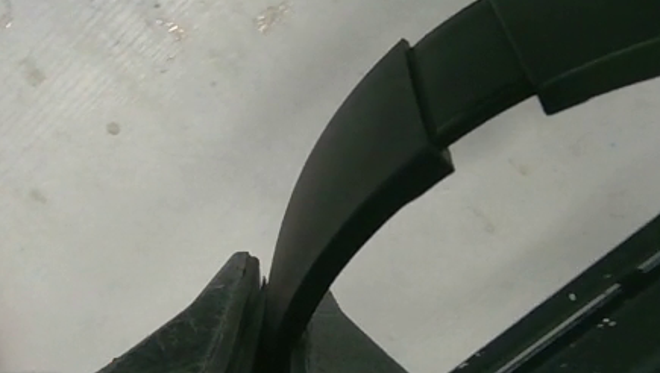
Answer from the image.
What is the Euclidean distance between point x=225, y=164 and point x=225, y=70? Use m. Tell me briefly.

Straight line: 0.050 m.

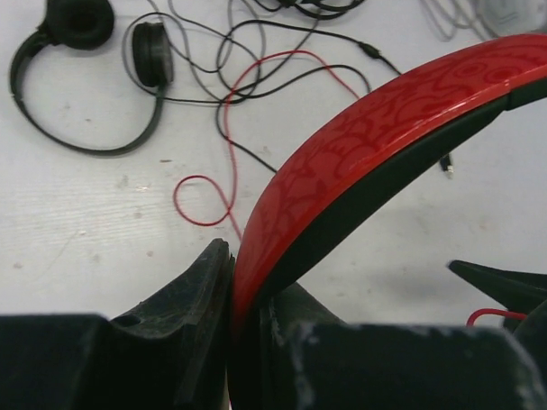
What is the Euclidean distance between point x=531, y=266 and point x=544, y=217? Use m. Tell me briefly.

Straight line: 0.084 m.

